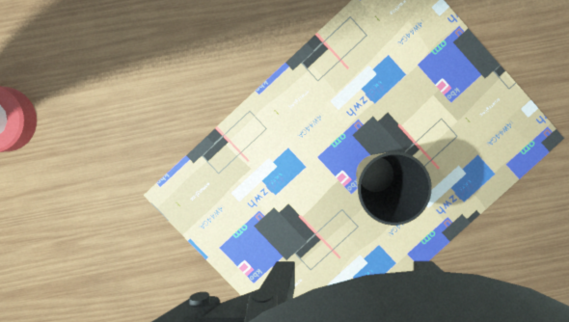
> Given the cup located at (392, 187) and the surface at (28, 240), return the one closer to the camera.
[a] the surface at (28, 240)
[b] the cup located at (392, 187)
b
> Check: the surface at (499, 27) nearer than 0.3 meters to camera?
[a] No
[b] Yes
a
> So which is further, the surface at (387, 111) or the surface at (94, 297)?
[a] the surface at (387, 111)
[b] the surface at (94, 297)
b
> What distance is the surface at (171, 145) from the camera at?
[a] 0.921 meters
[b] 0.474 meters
b
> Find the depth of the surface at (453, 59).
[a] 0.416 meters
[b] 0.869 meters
a
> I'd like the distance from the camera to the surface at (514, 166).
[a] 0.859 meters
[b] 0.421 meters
b
